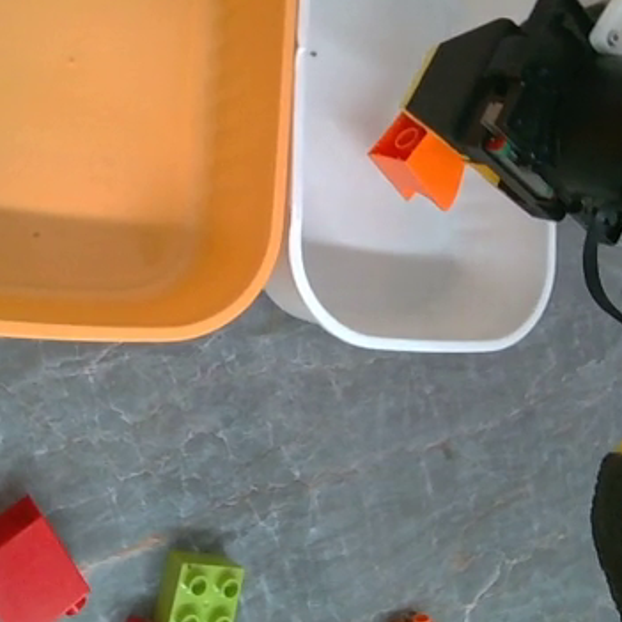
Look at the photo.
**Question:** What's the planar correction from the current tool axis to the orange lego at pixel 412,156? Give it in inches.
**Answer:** 2.5 in to the right and 2.0 in down

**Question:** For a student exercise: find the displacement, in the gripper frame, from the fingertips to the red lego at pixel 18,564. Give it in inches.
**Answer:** 3.9 in to the left, 6.4 in down and 4.3 in forward

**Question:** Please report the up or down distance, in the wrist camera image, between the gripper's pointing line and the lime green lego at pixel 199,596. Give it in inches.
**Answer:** 8.5 in down

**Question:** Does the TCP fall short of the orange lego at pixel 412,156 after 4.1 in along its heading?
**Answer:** Yes

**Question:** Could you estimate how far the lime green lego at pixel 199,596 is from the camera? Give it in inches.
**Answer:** 12.1 in

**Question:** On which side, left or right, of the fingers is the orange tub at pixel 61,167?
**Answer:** Left

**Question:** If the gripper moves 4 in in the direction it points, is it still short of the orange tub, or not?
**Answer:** Yes

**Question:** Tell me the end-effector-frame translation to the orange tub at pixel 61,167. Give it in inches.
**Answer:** 3.9 in to the left, 1.8 in down and 8.7 in forward

